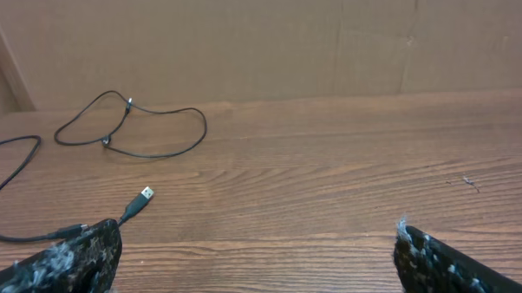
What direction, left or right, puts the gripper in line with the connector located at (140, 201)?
left

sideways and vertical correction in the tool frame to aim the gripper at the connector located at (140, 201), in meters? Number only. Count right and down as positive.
[-0.148, 0.149]

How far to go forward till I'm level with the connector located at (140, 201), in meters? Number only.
0.202

